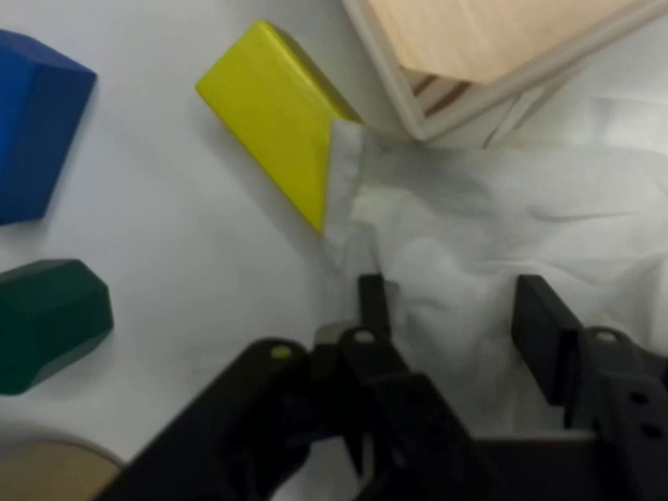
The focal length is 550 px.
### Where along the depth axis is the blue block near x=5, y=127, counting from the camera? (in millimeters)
175 mm

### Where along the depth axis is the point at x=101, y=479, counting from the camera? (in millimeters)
218 mm

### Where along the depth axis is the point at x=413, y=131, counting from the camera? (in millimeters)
115 mm

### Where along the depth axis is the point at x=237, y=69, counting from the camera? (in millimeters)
155 mm

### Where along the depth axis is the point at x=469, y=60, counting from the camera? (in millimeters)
173 mm

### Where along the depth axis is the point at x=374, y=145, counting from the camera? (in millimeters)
166 mm

